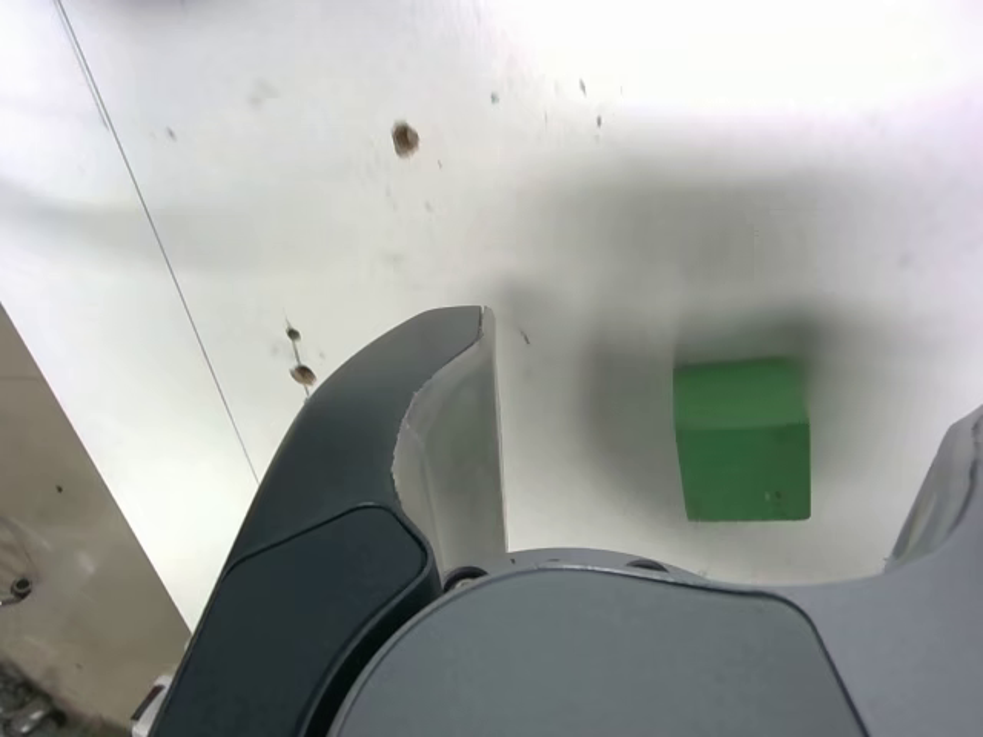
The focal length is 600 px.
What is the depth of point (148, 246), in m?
0.251
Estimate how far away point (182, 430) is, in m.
0.309
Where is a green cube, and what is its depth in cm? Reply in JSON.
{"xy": [742, 418], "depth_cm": 18.7}
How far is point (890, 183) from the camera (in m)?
0.174
